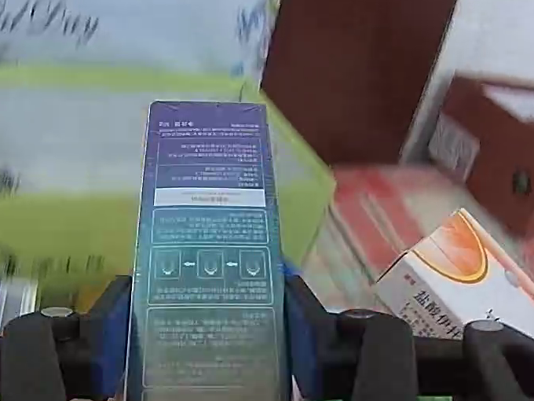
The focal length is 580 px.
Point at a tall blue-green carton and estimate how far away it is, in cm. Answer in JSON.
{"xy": [209, 211], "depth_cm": 14.6}
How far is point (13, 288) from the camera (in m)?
0.276
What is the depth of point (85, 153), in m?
0.480
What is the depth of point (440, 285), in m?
0.181
